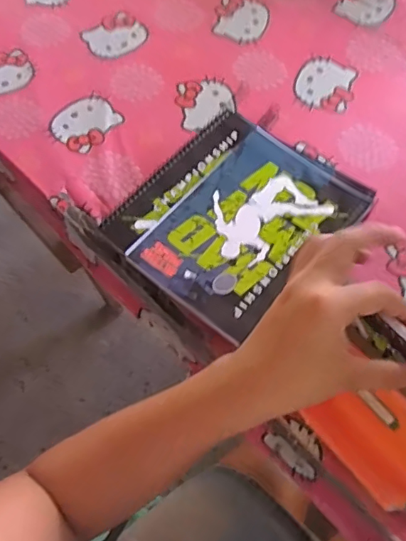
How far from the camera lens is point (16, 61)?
2.248ft

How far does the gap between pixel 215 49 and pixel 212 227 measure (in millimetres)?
293

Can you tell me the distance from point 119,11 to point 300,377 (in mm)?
611

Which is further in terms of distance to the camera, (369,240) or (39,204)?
(39,204)

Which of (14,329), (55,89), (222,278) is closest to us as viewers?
(222,278)

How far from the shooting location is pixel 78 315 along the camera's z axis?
1.450 metres

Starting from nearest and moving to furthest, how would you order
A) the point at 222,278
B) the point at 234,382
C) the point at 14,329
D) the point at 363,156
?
the point at 234,382, the point at 222,278, the point at 363,156, the point at 14,329

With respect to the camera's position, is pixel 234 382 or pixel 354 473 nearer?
pixel 234 382

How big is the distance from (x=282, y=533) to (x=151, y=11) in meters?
0.678

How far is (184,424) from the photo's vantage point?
331 millimetres

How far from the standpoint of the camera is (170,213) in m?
0.512

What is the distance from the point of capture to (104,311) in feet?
4.727

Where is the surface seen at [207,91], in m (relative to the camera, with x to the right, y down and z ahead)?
(0.006, -0.217, 0.641)

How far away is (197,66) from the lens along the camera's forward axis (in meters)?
0.659

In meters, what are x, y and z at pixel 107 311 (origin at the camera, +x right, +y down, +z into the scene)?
(-0.266, 0.113, 1.433)

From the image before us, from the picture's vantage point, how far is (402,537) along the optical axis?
40.1 centimetres

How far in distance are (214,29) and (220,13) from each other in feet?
0.112

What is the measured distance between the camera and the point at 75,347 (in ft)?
4.732

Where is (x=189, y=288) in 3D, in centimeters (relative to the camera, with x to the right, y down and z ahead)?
(-1.2, 1.7, 47.6)

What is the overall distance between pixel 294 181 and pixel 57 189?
25.7 cm

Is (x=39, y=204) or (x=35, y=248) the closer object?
(x=39, y=204)

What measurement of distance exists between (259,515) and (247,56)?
555mm

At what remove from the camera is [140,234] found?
50.9 cm
